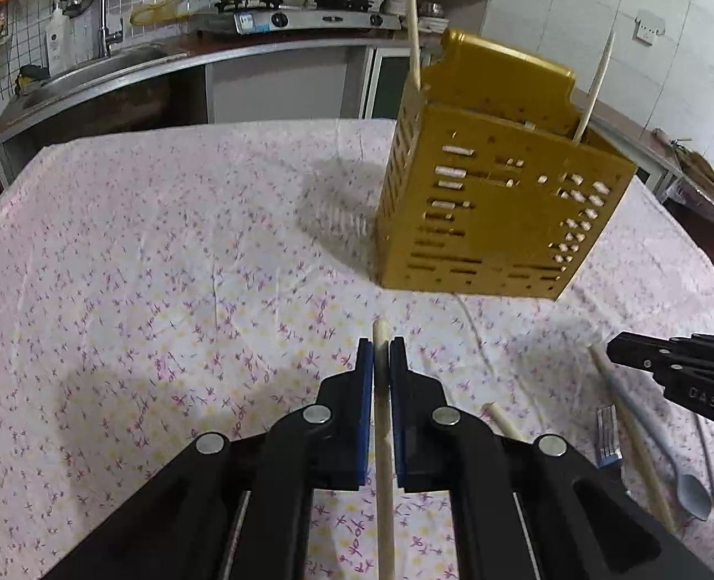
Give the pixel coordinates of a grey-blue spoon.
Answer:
(657, 438)

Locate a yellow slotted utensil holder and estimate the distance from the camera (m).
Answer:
(496, 205), 0.184 m

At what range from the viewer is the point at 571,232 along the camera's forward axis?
198mm

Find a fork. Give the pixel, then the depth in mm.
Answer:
(607,436), 172 mm

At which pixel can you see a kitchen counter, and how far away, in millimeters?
(159, 61), 584 millimeters

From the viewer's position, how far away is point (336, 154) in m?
0.342

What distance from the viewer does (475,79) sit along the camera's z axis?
0.190 meters

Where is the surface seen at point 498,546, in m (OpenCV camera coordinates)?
(0.023, 0.044, 0.042)

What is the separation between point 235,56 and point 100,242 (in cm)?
74.4

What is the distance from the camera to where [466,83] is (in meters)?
0.193

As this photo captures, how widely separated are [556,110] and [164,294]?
31.2cm

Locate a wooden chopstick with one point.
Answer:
[385,466]

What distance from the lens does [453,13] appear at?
1.385m

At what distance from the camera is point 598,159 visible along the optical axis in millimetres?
155

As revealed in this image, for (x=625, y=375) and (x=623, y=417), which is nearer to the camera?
(x=623, y=417)

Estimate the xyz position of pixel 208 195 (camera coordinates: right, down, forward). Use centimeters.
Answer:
(-13.1, -8.0, 27.1)

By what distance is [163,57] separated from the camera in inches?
24.19

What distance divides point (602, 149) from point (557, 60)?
163.2 cm

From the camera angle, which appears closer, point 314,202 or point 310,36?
point 314,202

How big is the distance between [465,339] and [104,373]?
0.229 m

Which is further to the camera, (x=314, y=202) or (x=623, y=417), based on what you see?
(x=314, y=202)

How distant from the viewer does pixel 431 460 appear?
71 millimetres
